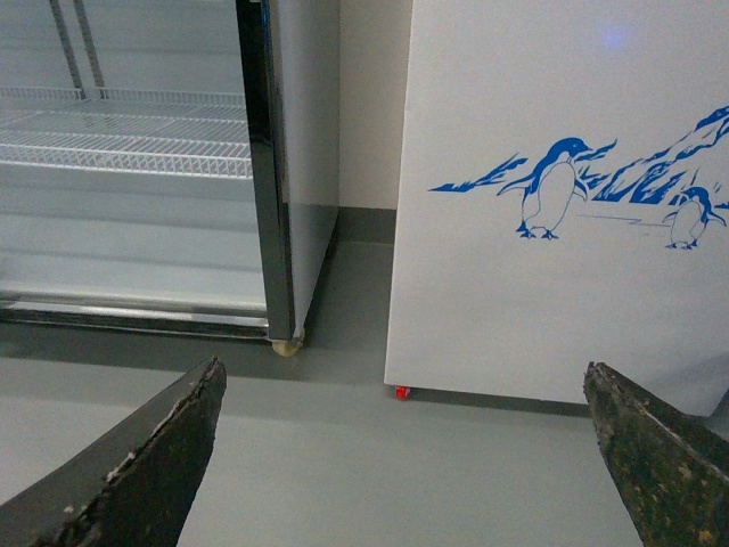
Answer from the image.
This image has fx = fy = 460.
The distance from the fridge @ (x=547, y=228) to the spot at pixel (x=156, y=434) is 54.2 cm.
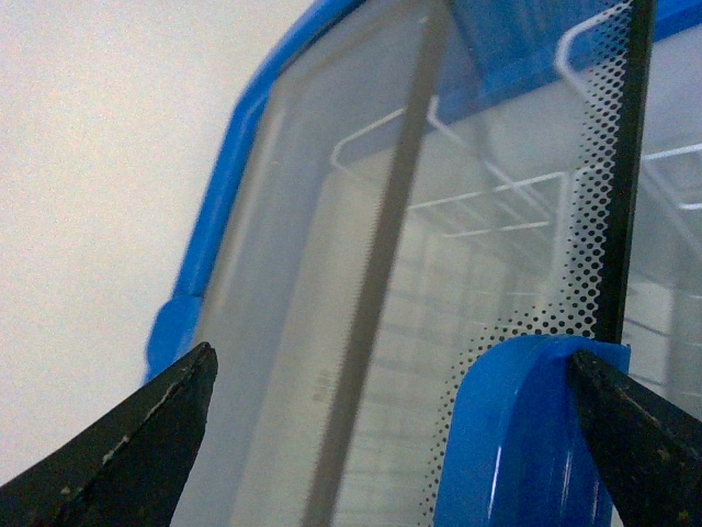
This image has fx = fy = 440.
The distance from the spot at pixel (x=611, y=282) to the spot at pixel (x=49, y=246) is 41.8 cm.
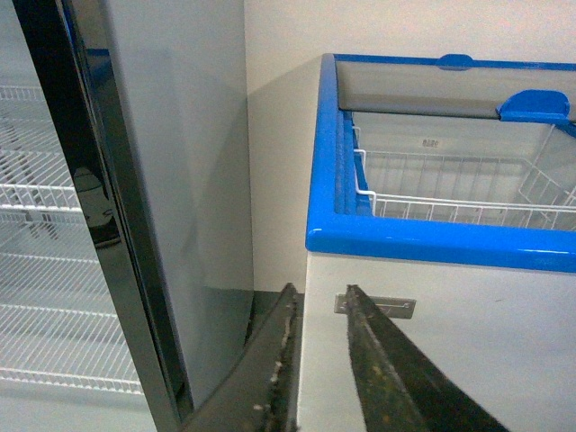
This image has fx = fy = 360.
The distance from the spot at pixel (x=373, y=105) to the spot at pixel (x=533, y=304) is 29.7 cm.
